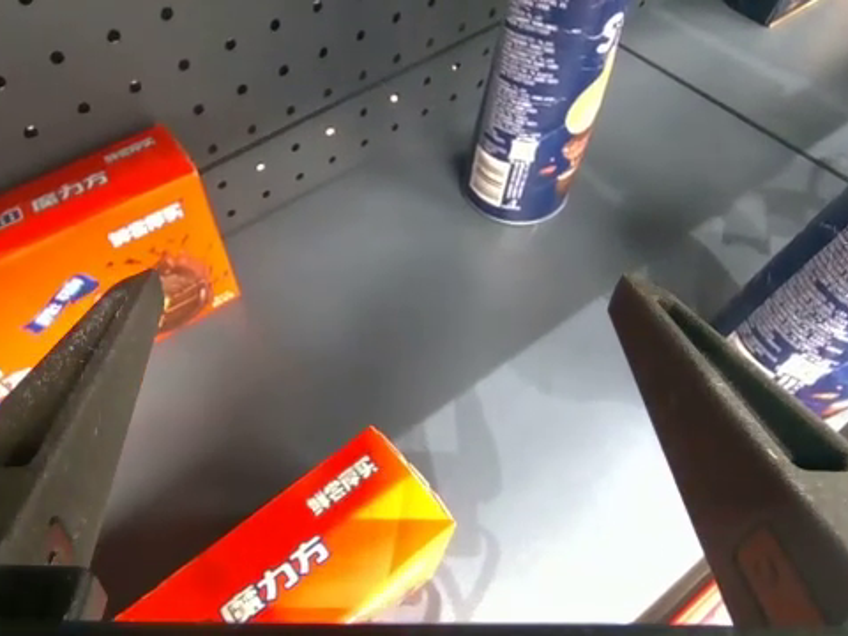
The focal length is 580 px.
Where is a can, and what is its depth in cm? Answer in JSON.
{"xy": [550, 69], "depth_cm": 26.3}
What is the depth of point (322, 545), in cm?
16.3
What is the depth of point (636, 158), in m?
0.38
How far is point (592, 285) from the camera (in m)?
0.33
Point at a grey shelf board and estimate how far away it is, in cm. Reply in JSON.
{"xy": [806, 76], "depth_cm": 42.6}
